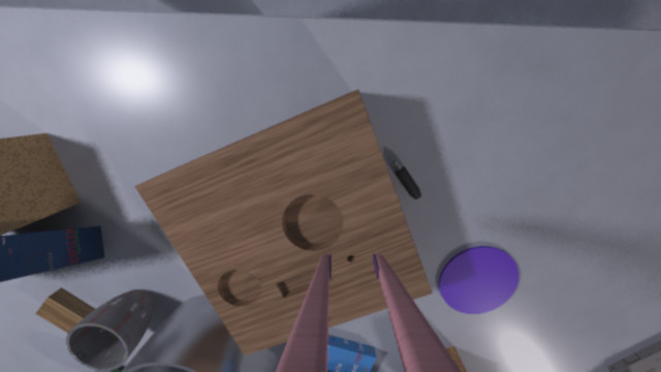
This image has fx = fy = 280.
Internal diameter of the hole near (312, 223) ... 5 cm
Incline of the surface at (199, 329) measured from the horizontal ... 87 degrees
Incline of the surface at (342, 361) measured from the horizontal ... 0 degrees
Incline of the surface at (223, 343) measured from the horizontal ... 87 degrees
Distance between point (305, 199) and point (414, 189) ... 12 cm
